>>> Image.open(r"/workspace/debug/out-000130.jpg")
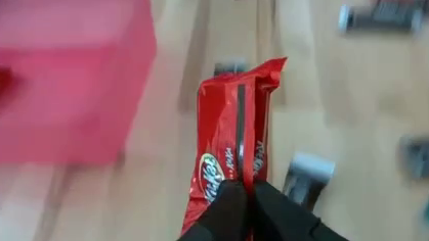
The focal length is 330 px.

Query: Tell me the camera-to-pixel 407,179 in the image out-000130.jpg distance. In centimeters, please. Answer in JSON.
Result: {"value_cm": 22.9}
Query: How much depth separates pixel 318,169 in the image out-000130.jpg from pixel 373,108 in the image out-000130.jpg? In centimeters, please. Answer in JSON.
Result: {"value_cm": 4.0}
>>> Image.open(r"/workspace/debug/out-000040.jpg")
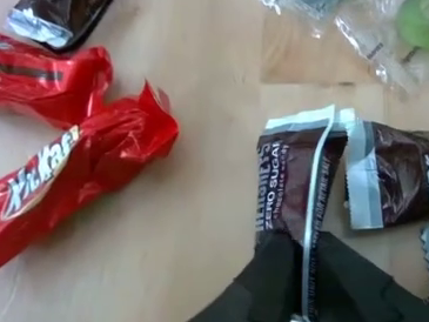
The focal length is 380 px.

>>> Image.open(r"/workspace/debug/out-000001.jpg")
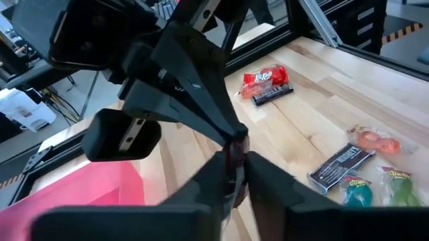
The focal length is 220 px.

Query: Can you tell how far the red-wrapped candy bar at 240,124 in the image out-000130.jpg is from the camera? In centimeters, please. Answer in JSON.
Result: {"value_cm": 10.9}
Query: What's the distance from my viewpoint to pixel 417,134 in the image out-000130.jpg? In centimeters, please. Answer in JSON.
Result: {"value_cm": 25.1}
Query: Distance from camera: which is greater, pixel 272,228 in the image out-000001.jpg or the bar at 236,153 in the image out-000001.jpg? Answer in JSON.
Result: {"value": "bar at 236,153 in the image out-000001.jpg"}
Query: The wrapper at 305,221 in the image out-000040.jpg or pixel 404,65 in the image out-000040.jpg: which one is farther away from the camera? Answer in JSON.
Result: {"value": "pixel 404,65 in the image out-000040.jpg"}
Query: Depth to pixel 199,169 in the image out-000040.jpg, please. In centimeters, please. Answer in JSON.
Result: {"value_cm": 13.2}
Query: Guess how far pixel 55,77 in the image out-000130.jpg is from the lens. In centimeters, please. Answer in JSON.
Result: {"value_cm": 36.4}
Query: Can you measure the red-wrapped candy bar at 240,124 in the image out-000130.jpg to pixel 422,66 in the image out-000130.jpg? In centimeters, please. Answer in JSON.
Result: {"value_cm": 26.2}
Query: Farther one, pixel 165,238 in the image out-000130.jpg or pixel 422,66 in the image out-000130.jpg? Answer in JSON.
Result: {"value": "pixel 422,66 in the image out-000130.jpg"}
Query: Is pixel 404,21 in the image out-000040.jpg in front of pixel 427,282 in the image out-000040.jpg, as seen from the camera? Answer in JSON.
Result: {"value": false}
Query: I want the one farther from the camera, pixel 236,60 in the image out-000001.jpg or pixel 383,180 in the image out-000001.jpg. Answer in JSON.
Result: {"value": "pixel 236,60 in the image out-000001.jpg"}
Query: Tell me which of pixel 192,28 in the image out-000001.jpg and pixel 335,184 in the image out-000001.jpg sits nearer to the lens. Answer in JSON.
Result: {"value": "pixel 192,28 in the image out-000001.jpg"}
